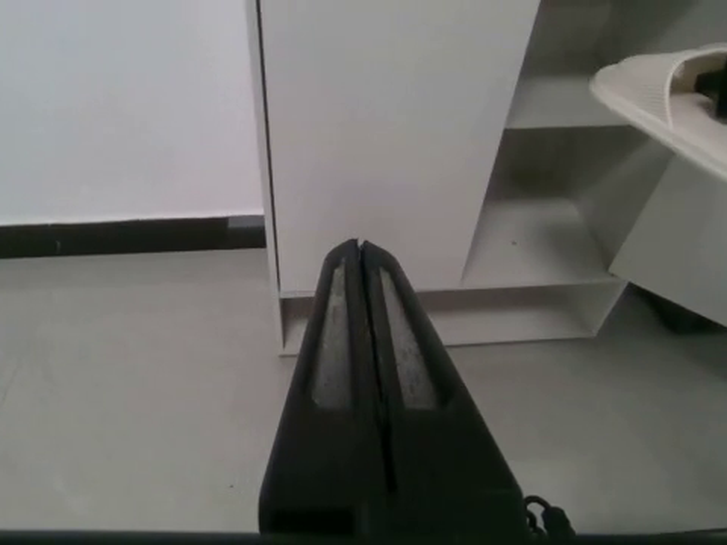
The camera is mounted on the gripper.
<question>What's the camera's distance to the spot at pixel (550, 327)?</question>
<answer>approximately 73.8 cm</answer>
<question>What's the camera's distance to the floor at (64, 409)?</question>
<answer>approximately 58.0 cm</answer>
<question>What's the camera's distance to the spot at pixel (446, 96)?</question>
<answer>approximately 44.7 cm</answer>
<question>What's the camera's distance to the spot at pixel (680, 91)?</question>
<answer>approximately 36.2 cm</answer>
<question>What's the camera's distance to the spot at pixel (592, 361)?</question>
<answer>approximately 72.1 cm</answer>
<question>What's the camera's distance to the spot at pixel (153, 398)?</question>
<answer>approximately 60.2 cm</answer>
